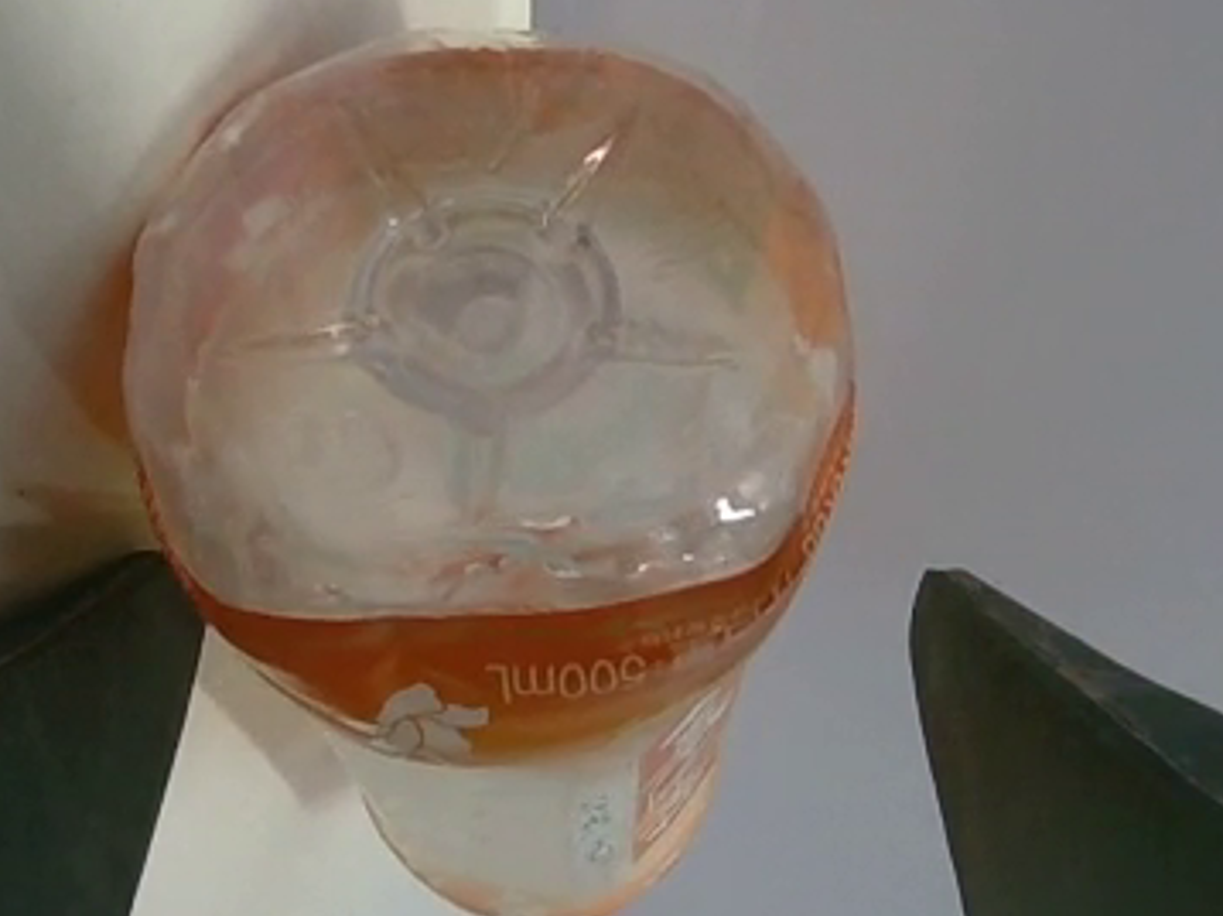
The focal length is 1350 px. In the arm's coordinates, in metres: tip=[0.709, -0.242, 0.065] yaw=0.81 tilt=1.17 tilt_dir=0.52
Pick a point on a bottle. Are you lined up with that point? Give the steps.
Bottle: pixel (497, 381)
Where the gripper would land if lowered straight down: (247, 454)
Offset right in the picture ≈ 0.001 m
Offset up in the picture ≈ 0.048 m
Picture right, in the arm's axes = (cos(yaw), sin(yaw)) = (cos(0.81), sin(0.81)) = (0.689, 0.724)
Picture up, in the arm's axes = (-sin(yaw), cos(yaw)) = (-0.724, 0.689)
Move = offset right · picture right + offset up · picture up = 0.001 · (0.689, 0.724) + 0.048 · (-0.724, 0.689) = (-0.034, 0.034) m
New position = tip + move = (0.709, -0.242) + (-0.034, 0.034) = (0.675, -0.208) m
Length of the move = √((-0.034)² + 0.034²) = 0.048 m
Lined up (within 0.02 m)? 0.048 ≥ 0.02, so no
